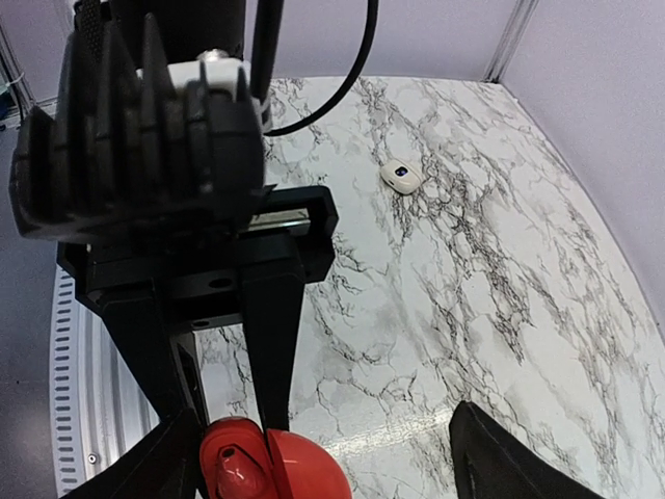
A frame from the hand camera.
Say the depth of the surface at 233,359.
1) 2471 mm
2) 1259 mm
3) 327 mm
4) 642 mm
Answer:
3) 327 mm
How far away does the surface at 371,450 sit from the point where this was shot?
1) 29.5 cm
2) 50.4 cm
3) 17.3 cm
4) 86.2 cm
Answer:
1) 29.5 cm
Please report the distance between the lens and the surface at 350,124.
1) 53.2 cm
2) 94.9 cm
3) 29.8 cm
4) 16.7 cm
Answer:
1) 53.2 cm
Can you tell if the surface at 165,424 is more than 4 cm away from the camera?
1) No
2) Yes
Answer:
2) Yes
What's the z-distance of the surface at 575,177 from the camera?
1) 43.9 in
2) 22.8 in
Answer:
2) 22.8 in
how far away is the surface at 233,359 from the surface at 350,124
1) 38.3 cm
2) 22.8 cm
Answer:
1) 38.3 cm
